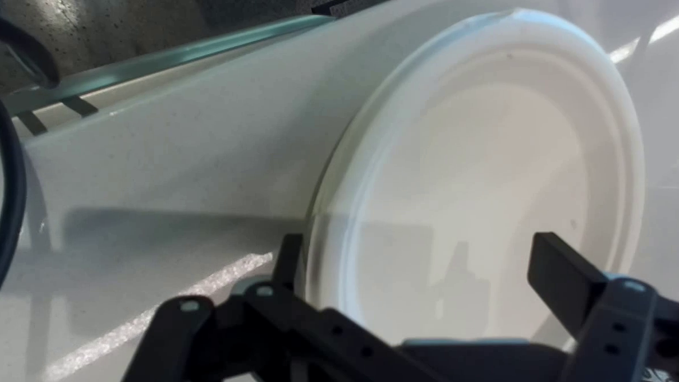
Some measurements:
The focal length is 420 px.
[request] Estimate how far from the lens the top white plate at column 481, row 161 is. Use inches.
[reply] 8.3 inches
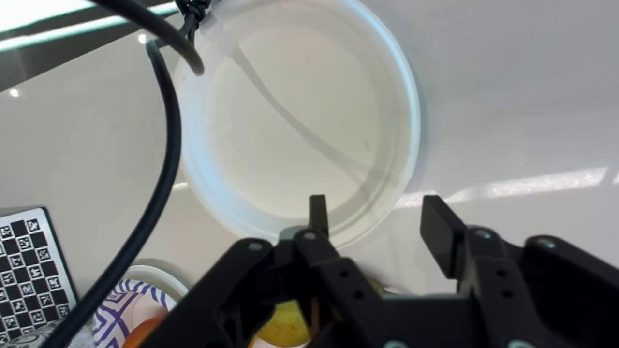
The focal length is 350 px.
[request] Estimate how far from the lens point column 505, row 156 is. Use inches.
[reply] 10.1 inches
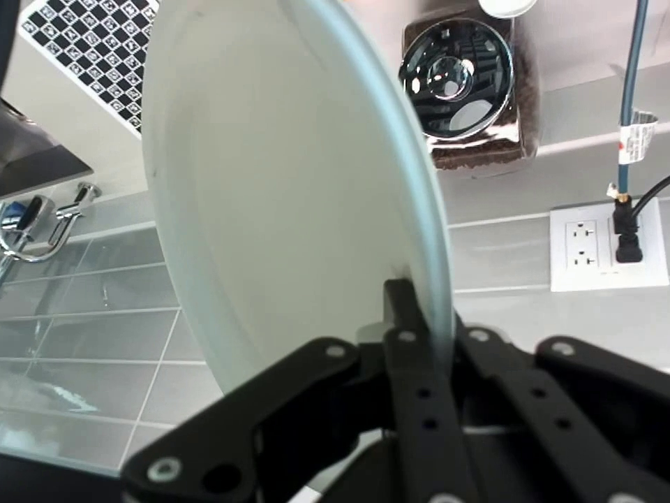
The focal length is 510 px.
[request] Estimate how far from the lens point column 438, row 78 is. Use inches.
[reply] 22.5 inches
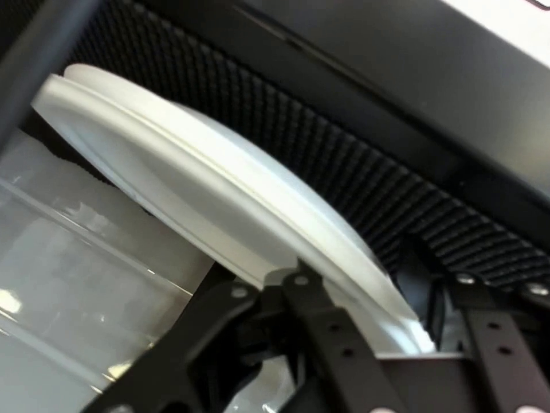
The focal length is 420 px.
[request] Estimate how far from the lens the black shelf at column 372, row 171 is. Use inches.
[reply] 6.4 inches
